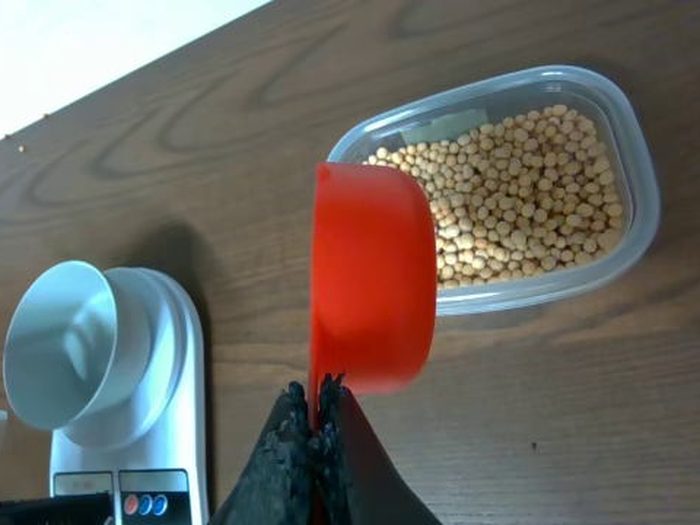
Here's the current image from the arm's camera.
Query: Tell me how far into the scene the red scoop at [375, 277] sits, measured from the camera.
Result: It's roughly 10.3 cm from the lens.
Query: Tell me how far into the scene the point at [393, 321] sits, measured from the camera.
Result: It's roughly 10.3 cm from the lens.
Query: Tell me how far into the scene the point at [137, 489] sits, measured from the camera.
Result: It's roughly 33.5 cm from the lens.
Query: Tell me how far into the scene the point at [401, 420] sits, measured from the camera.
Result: It's roughly 30.1 cm from the lens.
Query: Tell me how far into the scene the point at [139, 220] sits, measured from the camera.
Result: It's roughly 43.4 cm from the lens.
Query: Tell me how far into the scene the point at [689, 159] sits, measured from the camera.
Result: It's roughly 28.3 cm from the lens.
